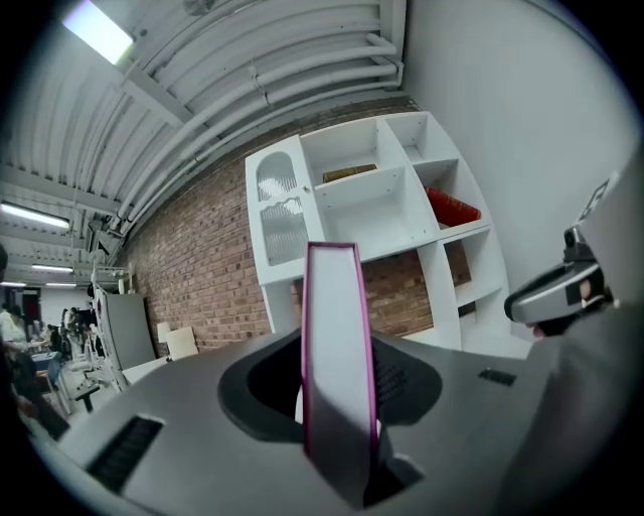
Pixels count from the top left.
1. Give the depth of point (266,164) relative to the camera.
63 cm.
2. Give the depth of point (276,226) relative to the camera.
58 cm.
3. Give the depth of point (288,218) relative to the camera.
58 cm.
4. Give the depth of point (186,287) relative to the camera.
105 cm.
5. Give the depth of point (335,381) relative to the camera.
6 cm.
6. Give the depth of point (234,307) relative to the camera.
93 cm.
